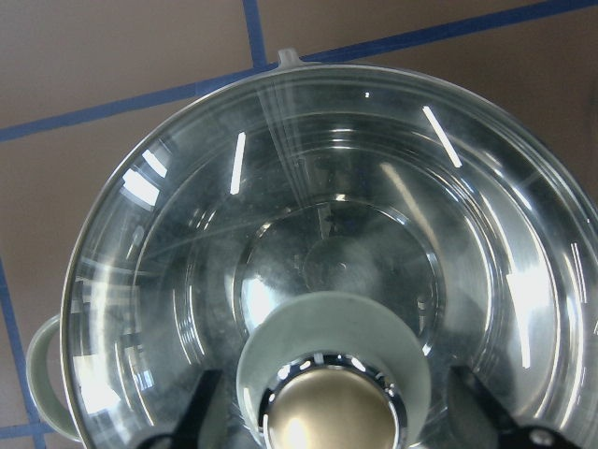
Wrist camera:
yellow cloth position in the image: no yellow cloth in view
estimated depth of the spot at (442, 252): 256 millimeters
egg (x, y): no egg in view
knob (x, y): (336, 412)
